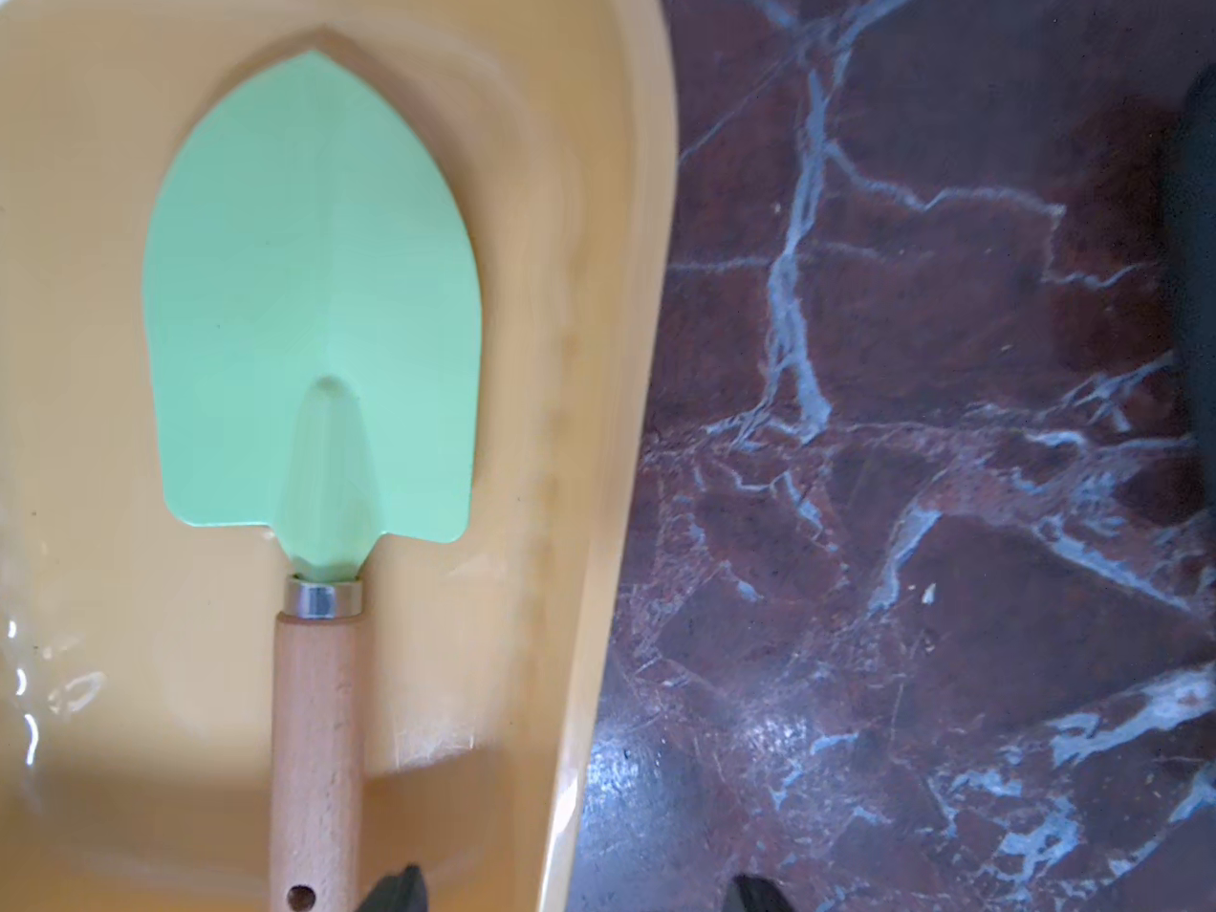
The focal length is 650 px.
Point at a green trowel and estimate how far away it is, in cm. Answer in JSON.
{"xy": [314, 298], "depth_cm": 14.6}
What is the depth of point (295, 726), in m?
0.159
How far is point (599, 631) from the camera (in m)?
0.109
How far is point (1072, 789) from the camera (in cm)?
20.0
